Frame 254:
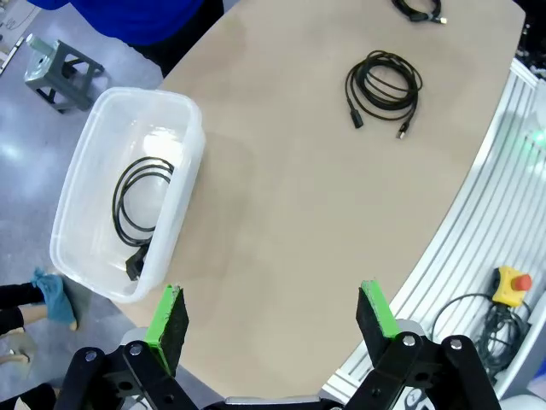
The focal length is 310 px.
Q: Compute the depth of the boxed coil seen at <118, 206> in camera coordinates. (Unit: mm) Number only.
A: 527
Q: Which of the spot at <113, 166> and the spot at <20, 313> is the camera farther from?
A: spot at <20, 313>
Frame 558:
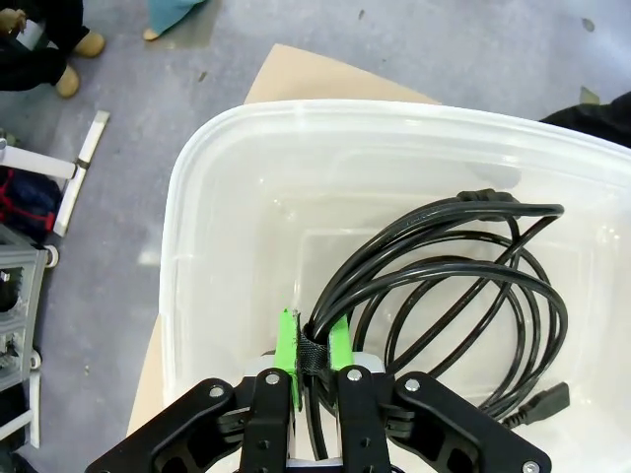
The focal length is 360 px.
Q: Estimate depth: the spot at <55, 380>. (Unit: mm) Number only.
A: 1163
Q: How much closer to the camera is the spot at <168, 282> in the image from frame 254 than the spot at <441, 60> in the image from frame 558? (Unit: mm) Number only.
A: 572
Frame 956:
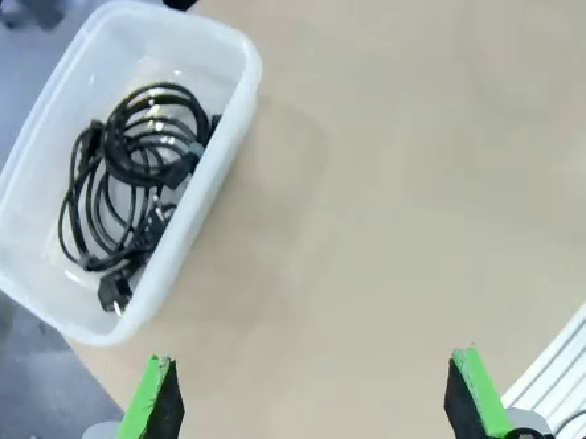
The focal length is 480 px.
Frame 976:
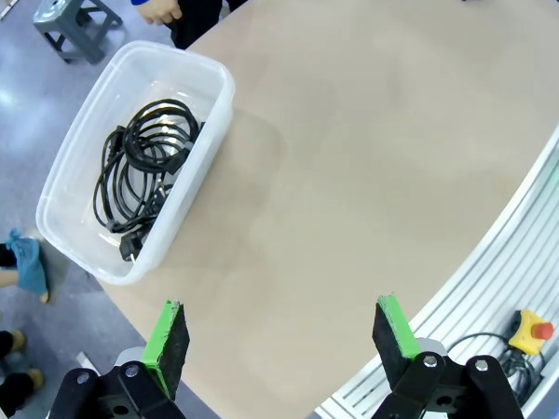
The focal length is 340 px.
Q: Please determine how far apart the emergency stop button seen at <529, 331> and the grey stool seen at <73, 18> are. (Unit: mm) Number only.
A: 2119
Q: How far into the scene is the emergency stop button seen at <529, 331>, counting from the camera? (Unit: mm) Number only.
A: 525
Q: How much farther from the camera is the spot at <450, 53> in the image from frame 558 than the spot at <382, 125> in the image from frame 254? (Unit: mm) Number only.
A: 576
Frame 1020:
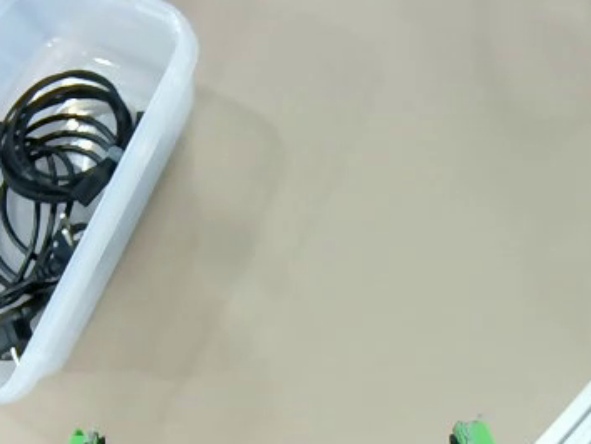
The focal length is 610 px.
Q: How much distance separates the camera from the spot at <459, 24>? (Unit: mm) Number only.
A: 550
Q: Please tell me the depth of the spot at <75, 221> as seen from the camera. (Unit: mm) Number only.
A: 496
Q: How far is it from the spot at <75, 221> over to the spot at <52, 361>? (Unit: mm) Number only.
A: 122
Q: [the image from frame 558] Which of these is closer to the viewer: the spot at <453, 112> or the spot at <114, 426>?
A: spot at <453, 112>
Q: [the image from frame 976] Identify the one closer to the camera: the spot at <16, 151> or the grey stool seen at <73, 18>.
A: grey stool seen at <73, 18>
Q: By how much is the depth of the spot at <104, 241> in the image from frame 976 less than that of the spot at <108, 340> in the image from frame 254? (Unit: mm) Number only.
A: 929
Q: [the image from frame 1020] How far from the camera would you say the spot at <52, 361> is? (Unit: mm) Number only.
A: 449
